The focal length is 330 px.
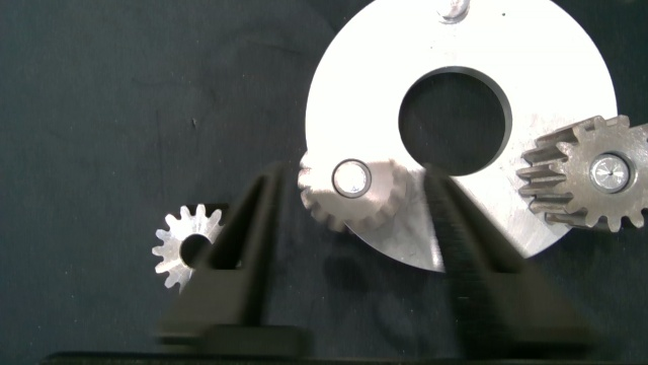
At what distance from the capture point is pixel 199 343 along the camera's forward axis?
64 millimetres

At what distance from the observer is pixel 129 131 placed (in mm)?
178

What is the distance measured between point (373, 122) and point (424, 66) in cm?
3.7

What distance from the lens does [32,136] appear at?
18.4cm

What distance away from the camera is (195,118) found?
0.17 m

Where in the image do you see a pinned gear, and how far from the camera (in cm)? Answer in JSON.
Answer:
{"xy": [348, 193], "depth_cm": 12.2}

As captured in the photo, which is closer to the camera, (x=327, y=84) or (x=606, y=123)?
(x=606, y=123)

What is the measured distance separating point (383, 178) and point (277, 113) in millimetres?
75

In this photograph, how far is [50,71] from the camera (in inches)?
7.28

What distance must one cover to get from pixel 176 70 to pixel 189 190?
0.215 ft

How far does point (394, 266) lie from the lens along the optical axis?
0.528 ft

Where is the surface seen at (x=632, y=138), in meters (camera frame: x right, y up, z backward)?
(0.113, 0.016, -0.120)

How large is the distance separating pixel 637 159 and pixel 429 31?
0.323ft

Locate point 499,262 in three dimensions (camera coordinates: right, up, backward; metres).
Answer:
(0.045, -0.020, -0.083)

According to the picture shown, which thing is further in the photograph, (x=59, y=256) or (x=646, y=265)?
(x=59, y=256)

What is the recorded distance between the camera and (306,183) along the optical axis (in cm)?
12.4

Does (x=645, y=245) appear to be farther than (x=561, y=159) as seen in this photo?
Yes

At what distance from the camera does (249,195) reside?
103 mm
